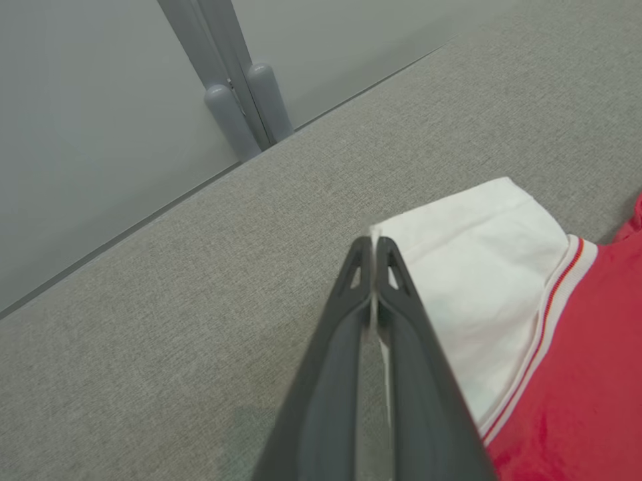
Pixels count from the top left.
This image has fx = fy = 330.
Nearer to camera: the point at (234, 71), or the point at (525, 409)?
the point at (525, 409)
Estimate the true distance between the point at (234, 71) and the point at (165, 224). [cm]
~31.7 cm
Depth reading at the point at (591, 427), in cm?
~14.7 cm
